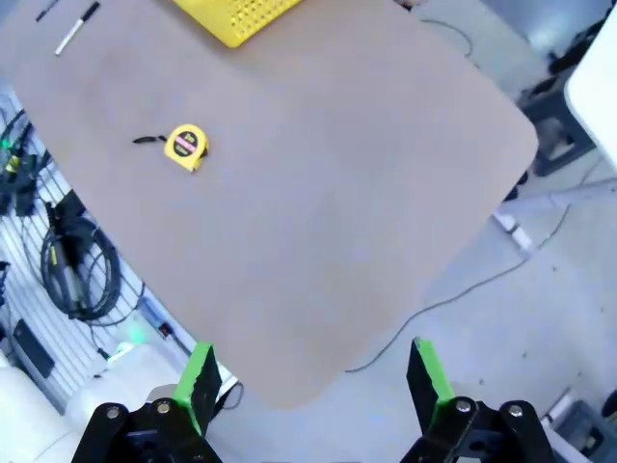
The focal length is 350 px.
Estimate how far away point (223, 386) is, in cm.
62.8
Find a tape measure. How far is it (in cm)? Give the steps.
Position in the image: (185, 148)
Opposite edges: (176, 162), (199, 128)
Span in pixels = √((199 − 176)² + (162 − 128)²) = 41 px
True span ≈ 5.8 cm
Distance from the camera = focal length × true span ÷ span in pixels = 350 × 5.8 ÷ 41 = 49.5 cm
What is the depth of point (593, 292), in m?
1.322
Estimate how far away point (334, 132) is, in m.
0.475
